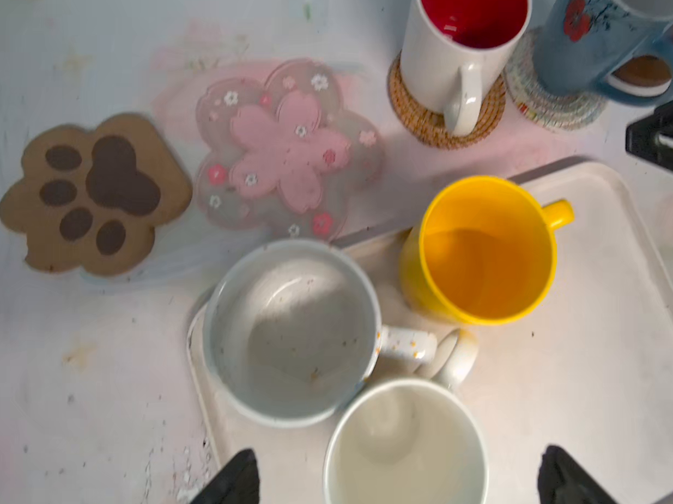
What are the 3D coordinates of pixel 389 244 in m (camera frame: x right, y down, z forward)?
(0.045, -0.006, 0.297)

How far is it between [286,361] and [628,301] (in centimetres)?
28.7

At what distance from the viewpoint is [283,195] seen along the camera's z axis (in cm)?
30.6

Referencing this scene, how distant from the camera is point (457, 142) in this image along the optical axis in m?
0.305

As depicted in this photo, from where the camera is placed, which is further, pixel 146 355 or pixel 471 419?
pixel 146 355

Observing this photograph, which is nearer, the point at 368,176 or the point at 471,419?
the point at 471,419

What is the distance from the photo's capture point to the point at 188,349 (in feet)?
0.949

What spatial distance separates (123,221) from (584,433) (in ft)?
1.276

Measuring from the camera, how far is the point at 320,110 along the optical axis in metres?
0.317

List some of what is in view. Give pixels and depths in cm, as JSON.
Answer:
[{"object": "bare pink flower coaster", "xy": [289, 149], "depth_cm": 31.2}, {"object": "speckled mug", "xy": [292, 330], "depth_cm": 28.4}, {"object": "plain cream mug", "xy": [406, 466], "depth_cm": 24.9}, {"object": "tray", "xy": [623, 348], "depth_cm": 27.3}]

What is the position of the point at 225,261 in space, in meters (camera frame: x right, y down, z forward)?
(-0.081, 0.007, 0.300)

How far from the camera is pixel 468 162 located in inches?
12.05

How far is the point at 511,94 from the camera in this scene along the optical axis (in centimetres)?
31.1

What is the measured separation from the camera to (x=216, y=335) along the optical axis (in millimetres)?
207

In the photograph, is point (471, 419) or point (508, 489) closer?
point (471, 419)

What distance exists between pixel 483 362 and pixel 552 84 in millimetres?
236

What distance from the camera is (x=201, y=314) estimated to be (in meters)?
0.293

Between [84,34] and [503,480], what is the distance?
469 mm
